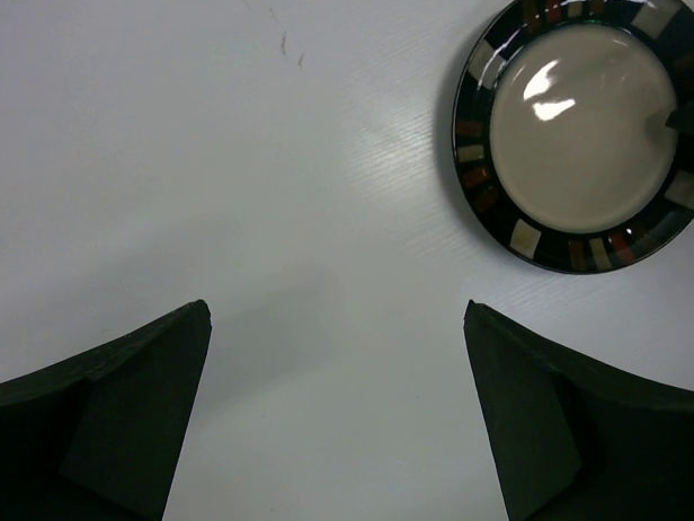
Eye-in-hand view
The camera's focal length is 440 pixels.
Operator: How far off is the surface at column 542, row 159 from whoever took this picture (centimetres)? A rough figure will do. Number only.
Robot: 34
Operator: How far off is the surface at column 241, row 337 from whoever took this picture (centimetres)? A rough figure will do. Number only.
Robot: 35
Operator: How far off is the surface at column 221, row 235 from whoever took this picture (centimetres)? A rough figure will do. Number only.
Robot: 34
